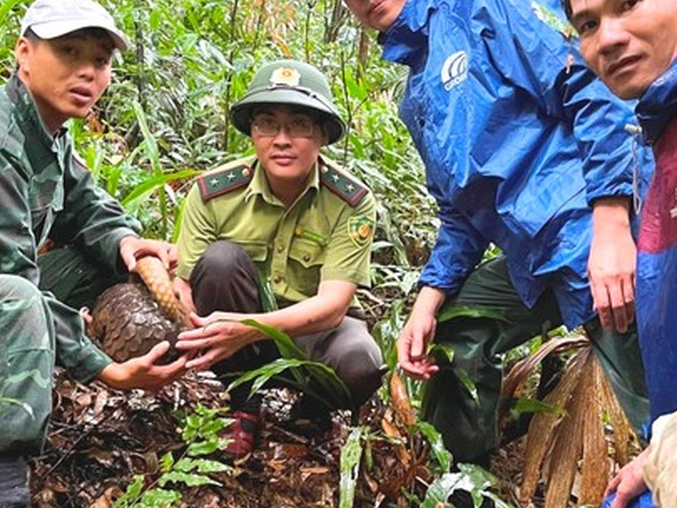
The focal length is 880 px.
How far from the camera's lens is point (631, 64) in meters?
1.67

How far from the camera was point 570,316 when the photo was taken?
259 cm

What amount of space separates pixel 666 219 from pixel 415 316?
1537 mm

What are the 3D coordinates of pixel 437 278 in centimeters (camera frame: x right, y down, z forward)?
(34, 8, 303)

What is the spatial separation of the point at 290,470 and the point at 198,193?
105 centimetres

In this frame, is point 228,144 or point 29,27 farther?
point 228,144

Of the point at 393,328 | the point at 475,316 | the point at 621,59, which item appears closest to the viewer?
the point at 621,59

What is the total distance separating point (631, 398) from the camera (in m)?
2.48

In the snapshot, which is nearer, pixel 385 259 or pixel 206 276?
pixel 206 276

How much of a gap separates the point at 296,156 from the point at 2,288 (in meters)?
1.17

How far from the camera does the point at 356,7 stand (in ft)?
9.81

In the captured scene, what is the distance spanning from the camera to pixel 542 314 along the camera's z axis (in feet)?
9.77

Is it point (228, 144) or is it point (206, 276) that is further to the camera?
point (228, 144)

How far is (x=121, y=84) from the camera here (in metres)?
4.73

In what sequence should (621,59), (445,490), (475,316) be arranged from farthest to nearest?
(475,316), (621,59), (445,490)

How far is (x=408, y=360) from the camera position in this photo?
9.61 feet

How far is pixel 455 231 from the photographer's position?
3.00 metres

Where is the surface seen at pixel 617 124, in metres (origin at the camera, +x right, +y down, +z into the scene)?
(0.74, -0.35, 2.31)

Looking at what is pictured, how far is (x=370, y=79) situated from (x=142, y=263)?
8.50 feet

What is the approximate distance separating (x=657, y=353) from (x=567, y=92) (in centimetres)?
112

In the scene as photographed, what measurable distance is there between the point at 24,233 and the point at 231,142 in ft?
6.21

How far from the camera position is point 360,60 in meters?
5.19

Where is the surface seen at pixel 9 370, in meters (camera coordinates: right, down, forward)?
(-0.84, 0.30, 2.32)
